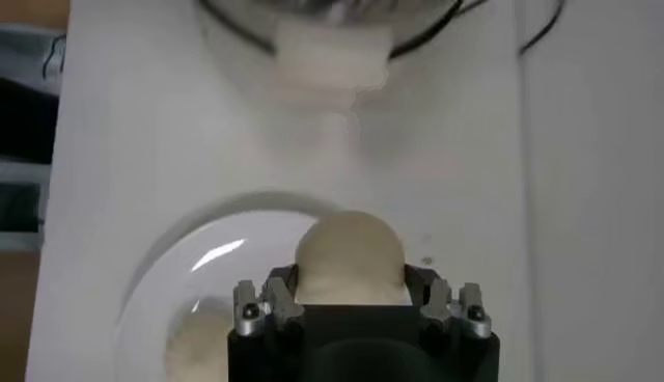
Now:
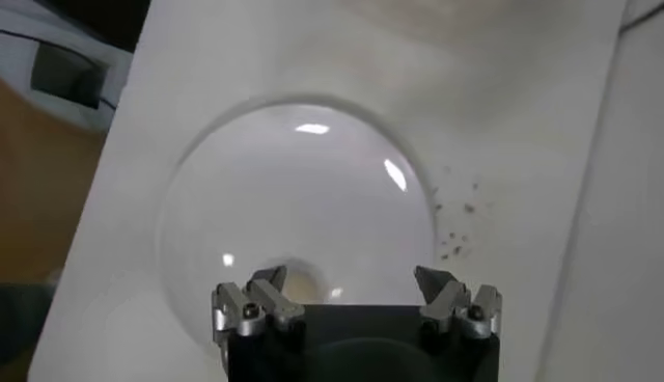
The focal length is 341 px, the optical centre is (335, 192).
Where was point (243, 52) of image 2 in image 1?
[154, 200]
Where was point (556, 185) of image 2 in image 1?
[468, 240]
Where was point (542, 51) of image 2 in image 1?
[425, 127]
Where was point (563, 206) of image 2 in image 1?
[480, 256]
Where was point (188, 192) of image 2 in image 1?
[127, 351]
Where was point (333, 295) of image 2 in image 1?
out of view
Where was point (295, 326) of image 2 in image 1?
on the gripper
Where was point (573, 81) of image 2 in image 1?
[458, 146]
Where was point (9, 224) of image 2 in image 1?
out of view
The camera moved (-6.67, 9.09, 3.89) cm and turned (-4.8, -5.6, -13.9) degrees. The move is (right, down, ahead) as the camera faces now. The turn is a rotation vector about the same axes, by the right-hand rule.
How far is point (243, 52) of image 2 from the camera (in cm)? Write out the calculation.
Same point in image 1: (154, 200)
Lens distortion: small
Corrected for the turn = (154, 200) rotated by (4.8, 5.6, 13.9) degrees = (200, 134)
Disparity in y = 134 - 52 = 82 px
Pixels from centre = 134 - 192 = -58 px
Depth = (focal length * move down - pixels from centre * move ahead) / disparity = (341 * 9.09 - (-58) * 3.89) / 82 = (3099.69 - (-225.62)) / 82 = 3325.31 / 82 = 40.6 cm
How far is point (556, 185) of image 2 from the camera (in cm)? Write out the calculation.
Same point in image 1: (468, 240)
Lens distortion: small
Corrected for the turn = (468, 240) rotated by (4.8, 5.6, 13.9) degrees = (493, 248)
Disparity in x = 493 - 556 = -63 px
Pixels from centre = 493 - 335 = 158 px
Depth = (focal length * move right - pixels from centre * move ahead) / disparity = (341 * (-6.67) - 158 * 3.89) / (-63) = (-2274.47 - 614.62) / (-63) = -2889.09 / (-63) = 45.9 cm
